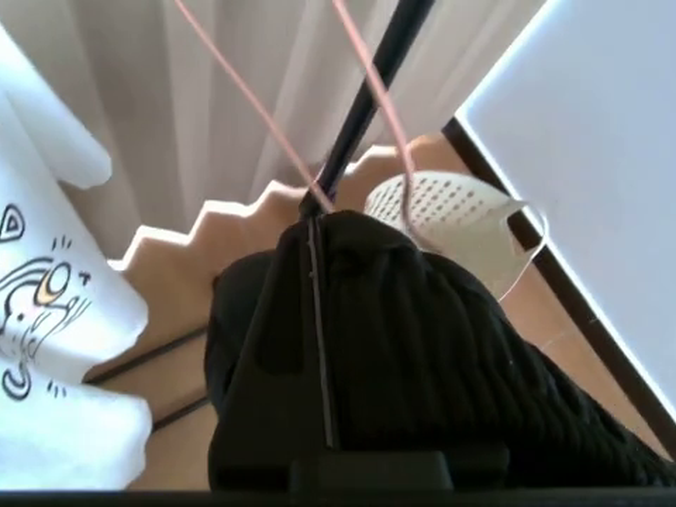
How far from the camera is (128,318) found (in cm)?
66.8

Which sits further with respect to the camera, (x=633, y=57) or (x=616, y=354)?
(x=616, y=354)

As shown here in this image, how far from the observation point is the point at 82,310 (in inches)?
19.85

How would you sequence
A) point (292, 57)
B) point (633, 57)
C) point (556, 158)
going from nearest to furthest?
point (292, 57), point (633, 57), point (556, 158)

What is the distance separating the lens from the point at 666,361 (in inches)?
51.47

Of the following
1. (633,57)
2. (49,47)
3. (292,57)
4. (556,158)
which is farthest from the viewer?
(556,158)

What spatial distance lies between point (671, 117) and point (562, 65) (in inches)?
11.28

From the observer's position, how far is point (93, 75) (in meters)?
0.666

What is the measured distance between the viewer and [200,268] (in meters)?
1.237

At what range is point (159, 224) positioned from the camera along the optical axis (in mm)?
1173

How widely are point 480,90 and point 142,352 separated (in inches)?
49.15

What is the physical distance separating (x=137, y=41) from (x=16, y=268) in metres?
0.426

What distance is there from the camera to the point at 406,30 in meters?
0.293

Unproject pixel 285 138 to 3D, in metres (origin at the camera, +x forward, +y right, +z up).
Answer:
(1.106, -0.131, 0.278)

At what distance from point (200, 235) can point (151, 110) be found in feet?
1.792

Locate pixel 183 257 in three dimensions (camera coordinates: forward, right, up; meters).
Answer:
(1.233, -0.426, -0.009)

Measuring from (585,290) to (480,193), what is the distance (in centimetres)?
49.4

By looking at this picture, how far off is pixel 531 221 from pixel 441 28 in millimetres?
708

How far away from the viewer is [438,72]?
4.073ft

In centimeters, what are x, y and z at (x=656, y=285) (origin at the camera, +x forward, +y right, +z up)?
(125.0, 80.8, -8.1)

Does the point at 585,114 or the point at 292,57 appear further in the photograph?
the point at 585,114

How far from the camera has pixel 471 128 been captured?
1560 mm

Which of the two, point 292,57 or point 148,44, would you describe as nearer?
point 148,44
